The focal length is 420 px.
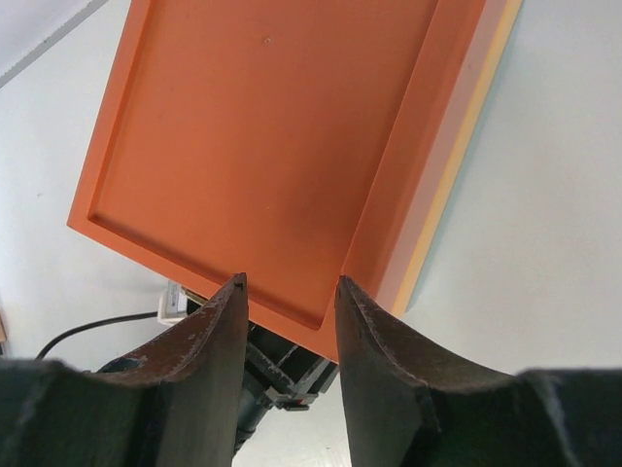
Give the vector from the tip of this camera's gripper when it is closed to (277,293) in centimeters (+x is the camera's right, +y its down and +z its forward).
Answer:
(-0.7, 0.8, 2.9)

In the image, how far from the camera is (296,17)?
0.17 m

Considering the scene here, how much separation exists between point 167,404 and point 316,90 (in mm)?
146

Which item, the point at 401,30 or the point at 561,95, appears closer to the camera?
the point at 401,30

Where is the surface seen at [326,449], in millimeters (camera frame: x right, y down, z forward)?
(13, 199, 384)

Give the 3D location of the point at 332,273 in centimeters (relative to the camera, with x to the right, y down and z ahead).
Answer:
(0.9, 1.6, 16.9)

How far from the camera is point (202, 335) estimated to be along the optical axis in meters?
0.09

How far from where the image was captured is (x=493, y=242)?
0.34m

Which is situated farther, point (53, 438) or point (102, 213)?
point (102, 213)

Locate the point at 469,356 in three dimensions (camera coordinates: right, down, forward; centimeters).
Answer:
(12.9, 10.0, 34.6)

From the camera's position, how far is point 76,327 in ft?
1.64

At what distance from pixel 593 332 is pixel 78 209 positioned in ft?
1.17

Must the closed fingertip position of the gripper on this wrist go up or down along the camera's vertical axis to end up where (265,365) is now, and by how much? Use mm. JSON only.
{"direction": "down", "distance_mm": 81}

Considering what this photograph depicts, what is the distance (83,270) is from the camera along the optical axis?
49.8cm

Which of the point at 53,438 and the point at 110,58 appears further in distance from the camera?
the point at 110,58

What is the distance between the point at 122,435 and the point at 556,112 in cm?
37.5

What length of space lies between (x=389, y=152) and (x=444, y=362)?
94mm

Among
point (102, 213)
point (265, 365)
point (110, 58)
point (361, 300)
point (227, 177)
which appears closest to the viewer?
point (361, 300)

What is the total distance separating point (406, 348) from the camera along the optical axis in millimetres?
85

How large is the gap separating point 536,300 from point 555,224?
0.06m

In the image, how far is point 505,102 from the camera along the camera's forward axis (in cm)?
34.5

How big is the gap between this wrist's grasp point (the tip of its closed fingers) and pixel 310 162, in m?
0.05

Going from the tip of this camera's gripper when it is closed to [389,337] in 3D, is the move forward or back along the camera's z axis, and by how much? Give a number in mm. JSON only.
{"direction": "back", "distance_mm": 58}

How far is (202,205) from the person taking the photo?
7.53 inches

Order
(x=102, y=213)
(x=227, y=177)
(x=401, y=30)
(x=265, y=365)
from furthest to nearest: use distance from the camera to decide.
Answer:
(x=265, y=365), (x=102, y=213), (x=227, y=177), (x=401, y=30)

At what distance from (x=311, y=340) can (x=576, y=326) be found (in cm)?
25.3

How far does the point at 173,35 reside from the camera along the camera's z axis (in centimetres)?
19.5
